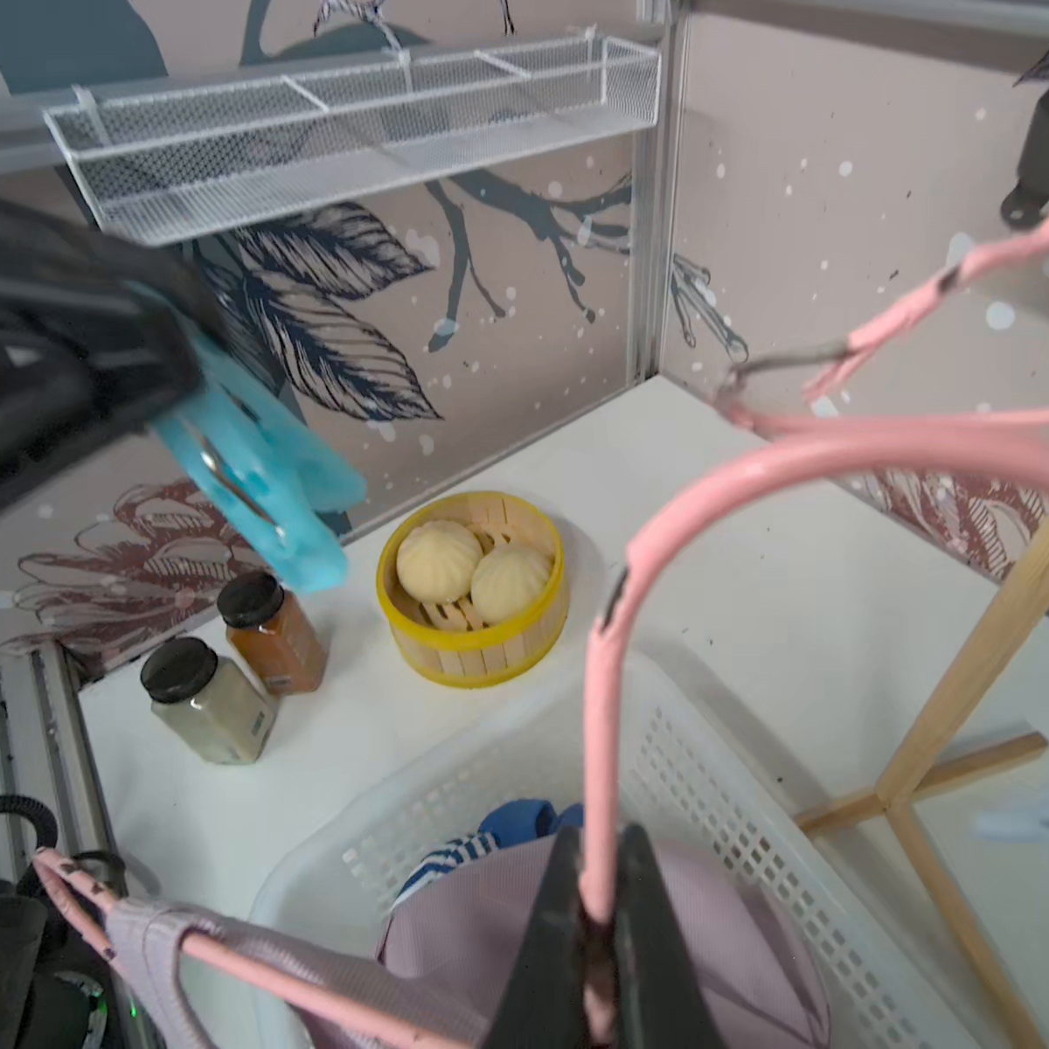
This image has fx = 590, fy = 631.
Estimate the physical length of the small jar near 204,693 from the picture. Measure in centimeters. 11 centimeters
